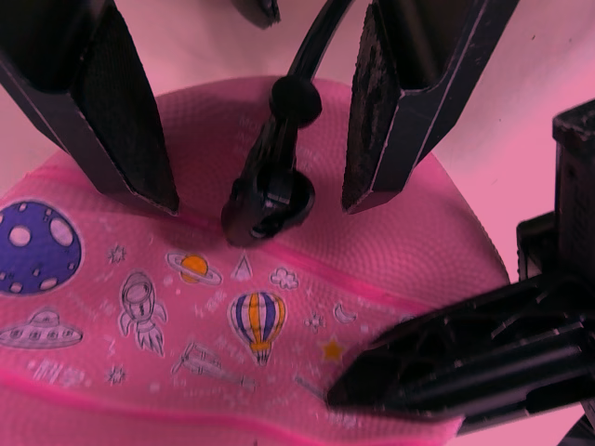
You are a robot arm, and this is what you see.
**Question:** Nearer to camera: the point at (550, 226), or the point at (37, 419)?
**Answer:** point at (37, 419)

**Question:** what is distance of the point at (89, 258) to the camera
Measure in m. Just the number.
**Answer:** 0.089

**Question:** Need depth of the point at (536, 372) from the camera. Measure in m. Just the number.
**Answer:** 0.092

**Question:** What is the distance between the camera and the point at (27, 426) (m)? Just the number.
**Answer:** 0.073

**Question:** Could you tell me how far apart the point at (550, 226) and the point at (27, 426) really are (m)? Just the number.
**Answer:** 0.139

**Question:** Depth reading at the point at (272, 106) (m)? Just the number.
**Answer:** 0.088

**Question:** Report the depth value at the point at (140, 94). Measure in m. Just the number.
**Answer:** 0.076

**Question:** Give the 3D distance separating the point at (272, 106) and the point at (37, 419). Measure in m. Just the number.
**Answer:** 0.085

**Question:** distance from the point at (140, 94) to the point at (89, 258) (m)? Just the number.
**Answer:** 0.042

